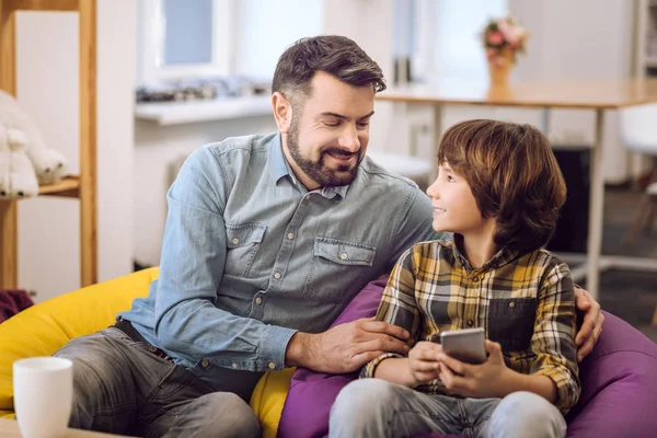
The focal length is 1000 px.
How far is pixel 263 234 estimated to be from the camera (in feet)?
6.75

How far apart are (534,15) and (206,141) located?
154 inches

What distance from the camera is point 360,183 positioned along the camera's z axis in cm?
212

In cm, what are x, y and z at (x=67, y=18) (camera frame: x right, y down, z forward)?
(-86, -66, 329)

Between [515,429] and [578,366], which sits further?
[578,366]

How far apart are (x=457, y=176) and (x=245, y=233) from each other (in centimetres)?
46

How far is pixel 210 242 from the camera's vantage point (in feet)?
6.60

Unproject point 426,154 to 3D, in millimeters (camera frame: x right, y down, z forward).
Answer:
(652, -426, 6652)

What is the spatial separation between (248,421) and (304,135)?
58 cm

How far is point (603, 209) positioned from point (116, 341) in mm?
5202

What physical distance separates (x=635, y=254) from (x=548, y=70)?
2.85m

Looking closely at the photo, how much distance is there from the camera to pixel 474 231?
1.91 m

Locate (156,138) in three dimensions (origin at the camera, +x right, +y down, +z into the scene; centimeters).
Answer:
(-75, -35, 433)

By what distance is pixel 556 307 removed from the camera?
72.2 inches

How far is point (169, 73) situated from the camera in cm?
461

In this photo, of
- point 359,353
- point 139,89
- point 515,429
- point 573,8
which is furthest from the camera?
point 573,8

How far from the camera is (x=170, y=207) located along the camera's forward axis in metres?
2.09

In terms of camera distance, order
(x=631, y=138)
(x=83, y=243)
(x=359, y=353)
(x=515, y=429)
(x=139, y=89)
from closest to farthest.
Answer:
1. (x=515, y=429)
2. (x=359, y=353)
3. (x=83, y=243)
4. (x=139, y=89)
5. (x=631, y=138)

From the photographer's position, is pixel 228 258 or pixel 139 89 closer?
pixel 228 258

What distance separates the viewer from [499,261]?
1.88m

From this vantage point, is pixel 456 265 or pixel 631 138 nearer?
pixel 456 265

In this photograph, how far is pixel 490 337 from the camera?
1.87 metres

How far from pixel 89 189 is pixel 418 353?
152 centimetres
